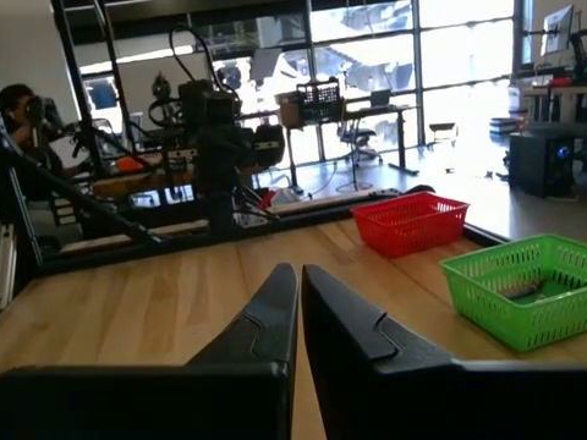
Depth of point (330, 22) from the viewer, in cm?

Roughly 402.6 centimeters from the viewpoint.

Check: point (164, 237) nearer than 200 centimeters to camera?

yes

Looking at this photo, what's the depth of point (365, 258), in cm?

Somewhere near 61.5 centimeters.

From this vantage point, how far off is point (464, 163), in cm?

Around 411.7 centimeters.

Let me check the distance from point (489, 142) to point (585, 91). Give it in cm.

It comes to 115.4 centimeters.

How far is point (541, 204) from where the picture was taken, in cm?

I'd say 321.4 centimeters.

